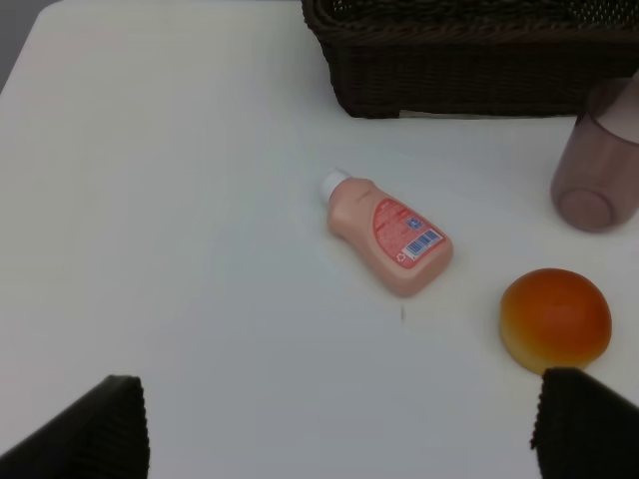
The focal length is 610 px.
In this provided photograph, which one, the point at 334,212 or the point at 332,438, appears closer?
the point at 332,438

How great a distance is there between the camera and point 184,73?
0.57 metres

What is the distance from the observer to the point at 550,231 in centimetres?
45.7

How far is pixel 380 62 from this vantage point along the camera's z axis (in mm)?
473

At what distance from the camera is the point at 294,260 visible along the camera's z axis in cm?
44.2

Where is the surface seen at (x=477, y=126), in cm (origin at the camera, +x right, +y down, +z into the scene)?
(13.7, -9.5, 52.4)

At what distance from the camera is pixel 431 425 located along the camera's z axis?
36.9 cm

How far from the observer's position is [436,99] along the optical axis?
1.678ft

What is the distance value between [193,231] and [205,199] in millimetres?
32

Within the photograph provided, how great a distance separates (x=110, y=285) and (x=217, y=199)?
0.10 meters

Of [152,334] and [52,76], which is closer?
[152,334]

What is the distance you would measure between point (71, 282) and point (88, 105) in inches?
7.35

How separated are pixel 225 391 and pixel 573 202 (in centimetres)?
27.8

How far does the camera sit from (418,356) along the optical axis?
39.6cm

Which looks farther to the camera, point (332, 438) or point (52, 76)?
point (52, 76)

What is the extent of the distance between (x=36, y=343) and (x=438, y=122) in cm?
35.8

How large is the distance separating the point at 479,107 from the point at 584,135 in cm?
12.7

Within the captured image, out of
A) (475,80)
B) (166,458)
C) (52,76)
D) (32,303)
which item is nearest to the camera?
(166,458)

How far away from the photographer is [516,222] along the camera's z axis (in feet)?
1.52

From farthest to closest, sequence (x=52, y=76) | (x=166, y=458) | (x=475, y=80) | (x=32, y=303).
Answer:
(x=52, y=76), (x=475, y=80), (x=32, y=303), (x=166, y=458)

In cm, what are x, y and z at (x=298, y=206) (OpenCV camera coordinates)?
(-1.6, -2.4, 47.2)

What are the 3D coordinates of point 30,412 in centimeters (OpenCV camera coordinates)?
(-17.6, 10.8, 37.6)

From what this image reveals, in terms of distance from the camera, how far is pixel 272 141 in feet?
1.69
